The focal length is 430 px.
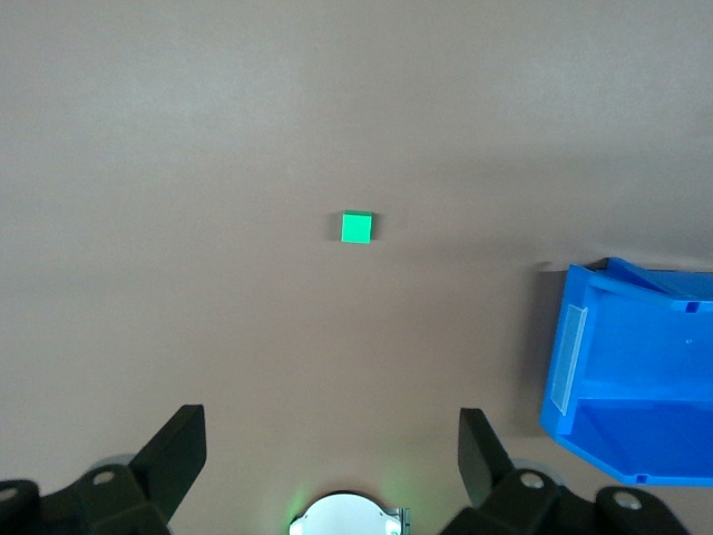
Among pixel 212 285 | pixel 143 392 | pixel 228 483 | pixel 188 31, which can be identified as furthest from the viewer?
pixel 228 483

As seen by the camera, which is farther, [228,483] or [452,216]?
[228,483]

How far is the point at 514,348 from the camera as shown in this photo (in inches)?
24.12

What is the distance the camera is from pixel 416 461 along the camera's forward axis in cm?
67.1

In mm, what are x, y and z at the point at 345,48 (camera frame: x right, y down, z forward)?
(-17, -264, 506)

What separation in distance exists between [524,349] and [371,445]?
27.2cm

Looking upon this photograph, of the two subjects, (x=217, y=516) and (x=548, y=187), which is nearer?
(x=548, y=187)

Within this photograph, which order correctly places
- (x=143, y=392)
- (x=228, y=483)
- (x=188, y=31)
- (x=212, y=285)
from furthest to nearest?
(x=228, y=483), (x=143, y=392), (x=212, y=285), (x=188, y=31)

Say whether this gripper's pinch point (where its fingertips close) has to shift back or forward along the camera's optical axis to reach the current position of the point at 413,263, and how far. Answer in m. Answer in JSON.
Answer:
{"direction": "forward", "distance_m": 0.416}

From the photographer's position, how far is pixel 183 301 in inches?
23.66

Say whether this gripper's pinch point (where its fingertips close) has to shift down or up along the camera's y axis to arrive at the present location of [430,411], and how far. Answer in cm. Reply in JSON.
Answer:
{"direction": "down", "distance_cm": 14.6}

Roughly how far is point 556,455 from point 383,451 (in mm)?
267

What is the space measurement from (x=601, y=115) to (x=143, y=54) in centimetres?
55.7

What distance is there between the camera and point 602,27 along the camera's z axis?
496 mm

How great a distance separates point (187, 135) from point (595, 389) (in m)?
0.66

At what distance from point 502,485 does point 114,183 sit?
595 mm

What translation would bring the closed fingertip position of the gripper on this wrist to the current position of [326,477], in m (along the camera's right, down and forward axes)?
(-0.042, 0.264, 0.519)

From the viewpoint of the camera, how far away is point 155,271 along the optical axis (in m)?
0.59

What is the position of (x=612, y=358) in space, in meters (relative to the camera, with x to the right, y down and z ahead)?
(0.360, 0.123, 0.612)

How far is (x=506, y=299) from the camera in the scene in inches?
23.32

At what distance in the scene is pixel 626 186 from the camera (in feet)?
1.80

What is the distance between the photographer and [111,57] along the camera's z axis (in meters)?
0.51

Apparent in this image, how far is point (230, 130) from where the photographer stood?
0.53 m

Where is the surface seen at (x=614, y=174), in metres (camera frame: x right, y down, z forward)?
(0.323, -0.124, 0.544)

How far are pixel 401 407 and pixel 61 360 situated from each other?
1.659ft

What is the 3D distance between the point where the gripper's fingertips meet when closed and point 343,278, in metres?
0.43
